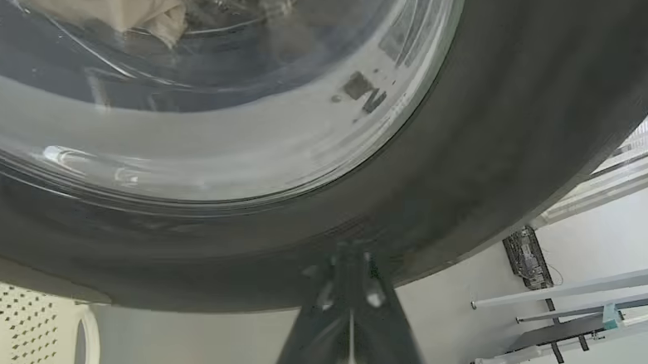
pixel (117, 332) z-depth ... 56.6 cm
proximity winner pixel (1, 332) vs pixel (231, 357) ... pixel (1, 332)
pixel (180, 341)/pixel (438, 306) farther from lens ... pixel (438, 306)
